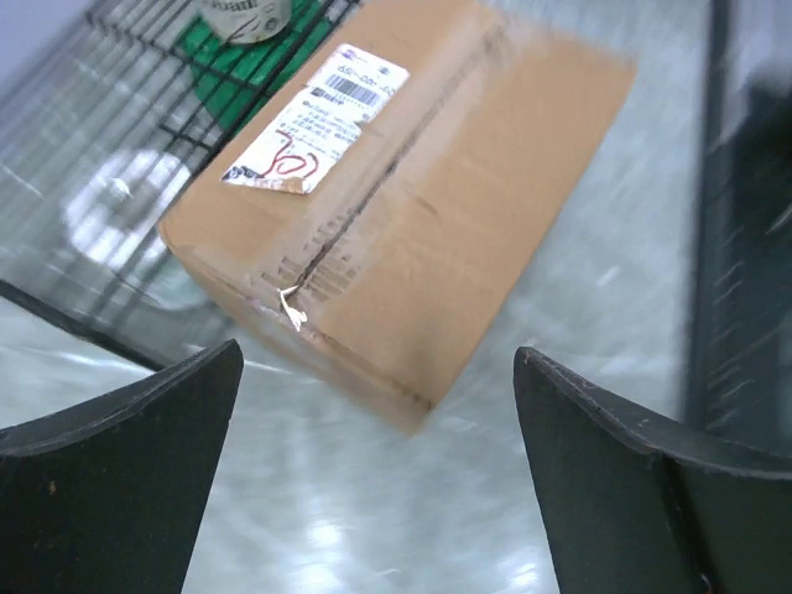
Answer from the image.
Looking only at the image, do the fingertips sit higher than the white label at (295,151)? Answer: no
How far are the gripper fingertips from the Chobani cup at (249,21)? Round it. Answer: 12 in
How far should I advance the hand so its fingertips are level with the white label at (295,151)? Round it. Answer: 7 in
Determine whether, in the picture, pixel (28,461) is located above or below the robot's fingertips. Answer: below
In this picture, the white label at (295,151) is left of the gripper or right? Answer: left
